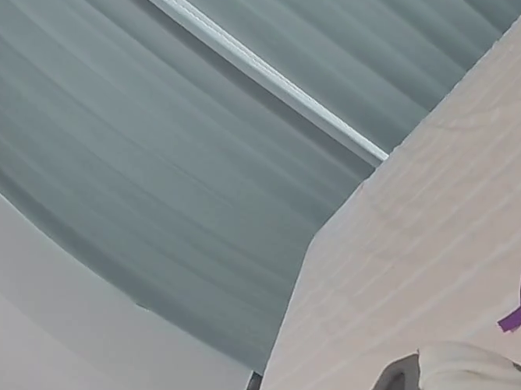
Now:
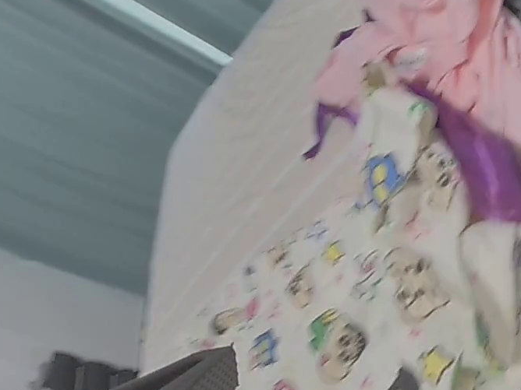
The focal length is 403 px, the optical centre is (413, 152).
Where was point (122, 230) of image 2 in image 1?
[249, 305]
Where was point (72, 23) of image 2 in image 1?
[234, 97]
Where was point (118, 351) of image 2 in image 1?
out of view
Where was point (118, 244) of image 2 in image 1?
[242, 317]
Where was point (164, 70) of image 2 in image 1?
[320, 157]
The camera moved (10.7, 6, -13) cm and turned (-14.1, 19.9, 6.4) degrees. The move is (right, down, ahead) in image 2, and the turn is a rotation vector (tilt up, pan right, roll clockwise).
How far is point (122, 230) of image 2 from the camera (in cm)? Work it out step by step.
Same point in image 1: (249, 305)
Lens distortion: too large to triangulate
Depth by eye: about 181.0 cm
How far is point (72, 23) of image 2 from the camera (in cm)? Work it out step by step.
Same point in image 1: (234, 97)
Lens distortion: too large to triangulate
Depth by eye: about 116.7 cm
